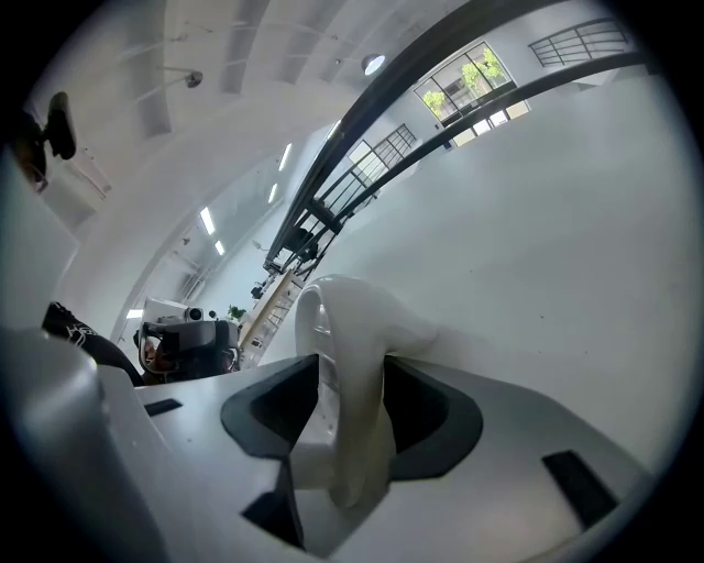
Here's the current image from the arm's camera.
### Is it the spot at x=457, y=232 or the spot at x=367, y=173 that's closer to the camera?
spot at x=457, y=232

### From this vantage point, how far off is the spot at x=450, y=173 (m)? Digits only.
0.25

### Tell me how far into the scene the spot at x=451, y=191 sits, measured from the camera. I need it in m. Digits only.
0.22

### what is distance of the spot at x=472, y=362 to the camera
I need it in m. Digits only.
0.09

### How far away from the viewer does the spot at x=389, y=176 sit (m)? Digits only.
0.60

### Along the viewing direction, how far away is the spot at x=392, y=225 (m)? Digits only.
0.31

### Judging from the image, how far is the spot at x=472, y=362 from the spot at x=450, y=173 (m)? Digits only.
0.32

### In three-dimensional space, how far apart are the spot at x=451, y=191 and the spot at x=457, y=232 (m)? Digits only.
0.10

